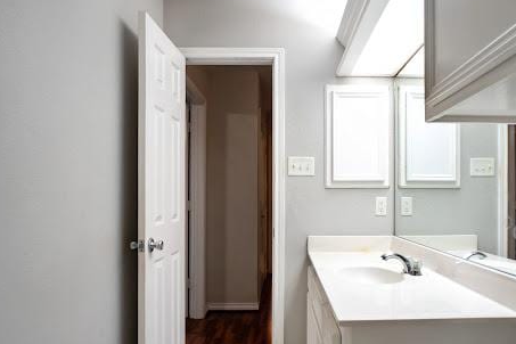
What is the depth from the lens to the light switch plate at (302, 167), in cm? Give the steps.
Edge pixels: (287, 166), (315, 166)
Physical size parallel to the image plane ≈ 18.1 cm
Size in pixels = 315 − 287 = 28 px
Focal length ≈ 320 px
Depth = focal length × physical size ÷ size in pixels = 320 × 18.1 ÷ 28 = 206.9 cm
